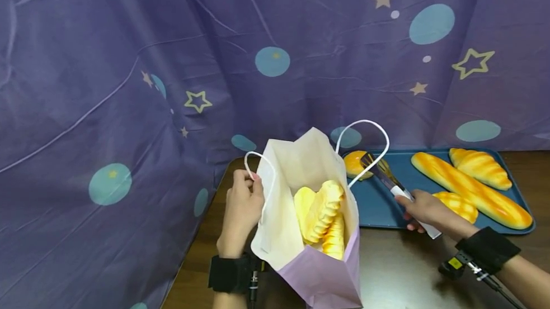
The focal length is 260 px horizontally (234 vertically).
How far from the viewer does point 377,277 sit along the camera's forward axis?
516 millimetres

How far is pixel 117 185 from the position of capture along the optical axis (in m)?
0.400

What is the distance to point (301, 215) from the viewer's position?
1.953 feet

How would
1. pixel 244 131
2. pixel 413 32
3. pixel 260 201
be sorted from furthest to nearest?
pixel 244 131, pixel 413 32, pixel 260 201

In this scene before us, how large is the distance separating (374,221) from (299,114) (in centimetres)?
35.4

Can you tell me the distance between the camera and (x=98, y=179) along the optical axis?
0.364m

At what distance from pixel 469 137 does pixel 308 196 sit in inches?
17.55

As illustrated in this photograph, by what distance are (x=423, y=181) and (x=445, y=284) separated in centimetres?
26.1

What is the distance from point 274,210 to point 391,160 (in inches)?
16.00

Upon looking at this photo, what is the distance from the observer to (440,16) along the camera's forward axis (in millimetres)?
480

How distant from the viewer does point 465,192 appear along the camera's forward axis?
1.882 ft

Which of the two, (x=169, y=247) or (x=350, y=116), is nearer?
(x=169, y=247)

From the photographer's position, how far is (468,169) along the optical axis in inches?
24.37

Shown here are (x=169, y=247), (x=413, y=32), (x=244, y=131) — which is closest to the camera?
(x=413, y=32)

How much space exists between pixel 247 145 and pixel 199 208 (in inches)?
10.70

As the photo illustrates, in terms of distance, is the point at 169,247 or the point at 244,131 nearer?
the point at 169,247

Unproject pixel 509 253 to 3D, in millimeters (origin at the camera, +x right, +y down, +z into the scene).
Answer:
(335, 156, 366)

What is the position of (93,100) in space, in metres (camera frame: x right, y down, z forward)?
(-0.240, -0.079, 0.352)

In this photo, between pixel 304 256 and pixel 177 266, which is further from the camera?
pixel 177 266

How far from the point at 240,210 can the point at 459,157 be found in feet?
1.867

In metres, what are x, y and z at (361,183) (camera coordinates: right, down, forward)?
(0.229, 0.087, 0.692)

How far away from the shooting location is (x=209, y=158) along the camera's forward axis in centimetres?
81.9

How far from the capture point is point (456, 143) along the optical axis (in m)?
0.697
